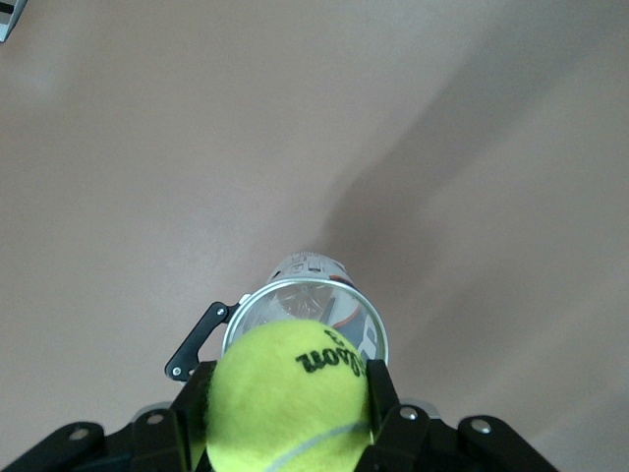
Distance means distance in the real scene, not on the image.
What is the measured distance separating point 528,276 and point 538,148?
147 mm

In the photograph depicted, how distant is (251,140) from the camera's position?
1.408 ft

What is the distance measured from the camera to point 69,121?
1.476ft

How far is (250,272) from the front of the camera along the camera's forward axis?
1.590 feet

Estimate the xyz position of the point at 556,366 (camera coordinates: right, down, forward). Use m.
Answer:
(0.303, 0.163, 0.476)

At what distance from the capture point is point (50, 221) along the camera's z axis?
50.0cm

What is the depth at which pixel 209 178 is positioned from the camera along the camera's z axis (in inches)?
17.72

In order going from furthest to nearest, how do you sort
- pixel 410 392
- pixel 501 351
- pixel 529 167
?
pixel 410 392 > pixel 501 351 > pixel 529 167

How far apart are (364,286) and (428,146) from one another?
0.182 m

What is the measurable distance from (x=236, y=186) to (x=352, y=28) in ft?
0.691

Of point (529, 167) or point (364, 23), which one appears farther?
point (529, 167)

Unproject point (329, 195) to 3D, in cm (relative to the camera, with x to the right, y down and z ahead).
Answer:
(1.5, -4.9, 43.9)

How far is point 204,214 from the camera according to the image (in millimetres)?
467

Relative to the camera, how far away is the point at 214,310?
29.5 centimetres

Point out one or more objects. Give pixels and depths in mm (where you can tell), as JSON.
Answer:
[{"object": "clear plastic can", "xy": [313, 311]}, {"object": "tennis ball", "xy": [290, 393], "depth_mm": 121}]

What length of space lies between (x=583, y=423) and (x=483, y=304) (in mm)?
228

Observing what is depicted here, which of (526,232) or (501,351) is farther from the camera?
(501,351)

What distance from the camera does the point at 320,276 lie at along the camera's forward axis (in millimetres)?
188
